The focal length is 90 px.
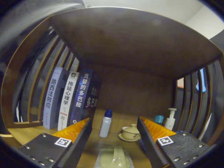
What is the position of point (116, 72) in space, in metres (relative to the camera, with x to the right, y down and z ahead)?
(0.020, -0.063, 0.446)

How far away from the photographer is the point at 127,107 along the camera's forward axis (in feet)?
1.31

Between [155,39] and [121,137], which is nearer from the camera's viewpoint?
[155,39]

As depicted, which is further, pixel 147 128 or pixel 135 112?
pixel 135 112

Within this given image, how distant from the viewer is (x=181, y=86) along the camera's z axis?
0.37 metres

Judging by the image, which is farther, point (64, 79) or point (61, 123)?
point (64, 79)

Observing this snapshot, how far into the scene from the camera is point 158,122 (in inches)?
11.61

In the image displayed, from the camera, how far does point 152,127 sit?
3.94 inches

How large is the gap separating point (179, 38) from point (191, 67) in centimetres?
17.9

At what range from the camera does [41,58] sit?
0.42 m

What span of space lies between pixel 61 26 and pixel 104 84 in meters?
0.34

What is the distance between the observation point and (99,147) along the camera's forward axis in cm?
20.7

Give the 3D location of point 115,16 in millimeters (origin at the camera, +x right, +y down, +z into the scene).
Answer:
(6, -180, 154)

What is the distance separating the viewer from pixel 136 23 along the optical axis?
0.538 ft

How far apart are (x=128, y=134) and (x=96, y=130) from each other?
157 millimetres

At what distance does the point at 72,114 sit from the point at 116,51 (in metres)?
0.28

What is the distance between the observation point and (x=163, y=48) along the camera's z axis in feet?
0.74
